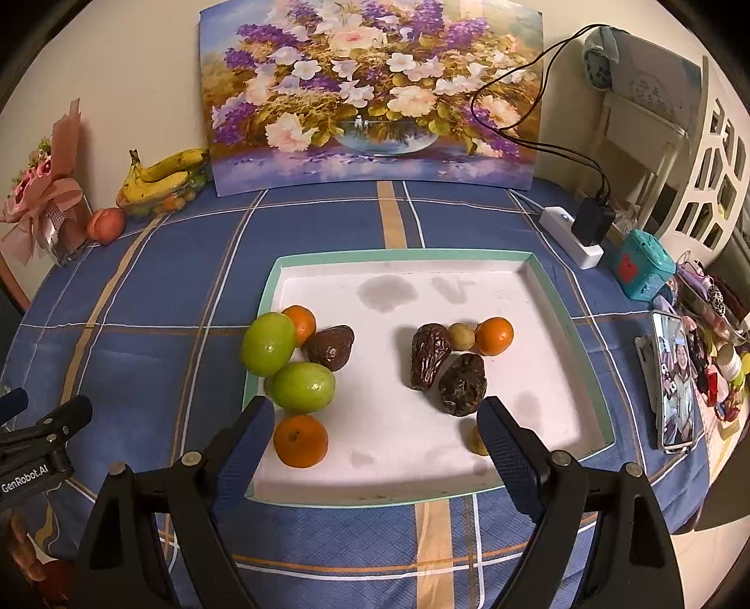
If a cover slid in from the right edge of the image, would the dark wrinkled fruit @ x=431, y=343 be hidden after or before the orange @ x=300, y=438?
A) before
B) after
A
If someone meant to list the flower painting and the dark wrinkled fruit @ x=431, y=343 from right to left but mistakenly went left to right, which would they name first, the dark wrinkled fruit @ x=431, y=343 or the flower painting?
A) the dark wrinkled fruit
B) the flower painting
B
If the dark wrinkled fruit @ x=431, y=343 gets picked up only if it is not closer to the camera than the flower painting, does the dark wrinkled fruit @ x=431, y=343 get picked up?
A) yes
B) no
B
